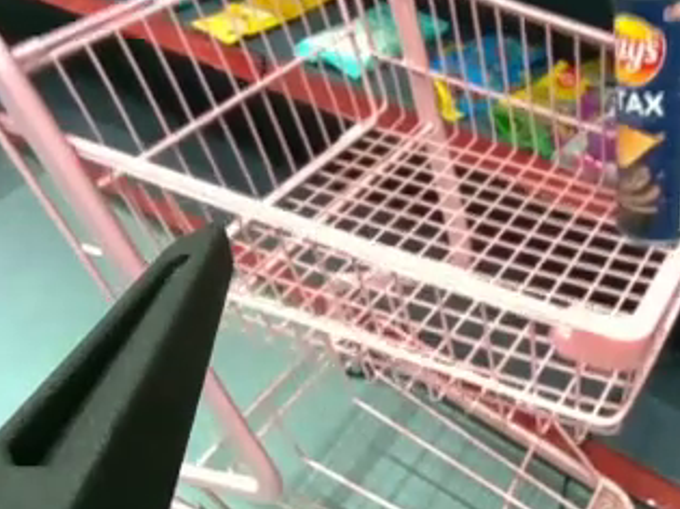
Input: Between the blue can located at (661, 89) and the point at (400, 499), which is nearer the lens?
Output: The blue can located at (661, 89) is closer.
